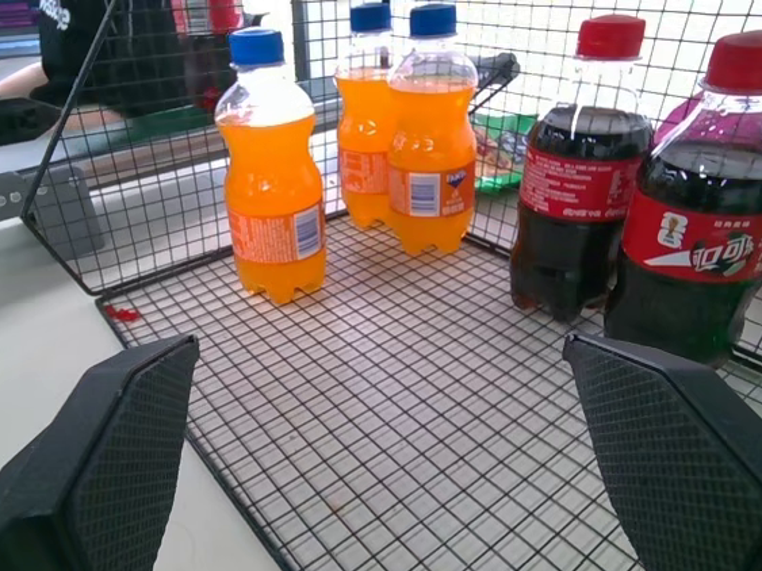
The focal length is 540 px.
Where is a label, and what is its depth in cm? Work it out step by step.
Position in the image: (684, 244)
Opposite edges: (691, 279), (702, 212)
Span in pixels = sqrt((702 - 691)^2 + (279 - 212)^2) = 68 px
Actual span ≈ 3.0 cm
Distance from the camera = focal length * actual span / span in pixels = 540 * 3.0 / 68 = 23.8 cm
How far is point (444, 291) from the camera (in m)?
0.368
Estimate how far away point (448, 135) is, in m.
0.358
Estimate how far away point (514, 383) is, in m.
0.288
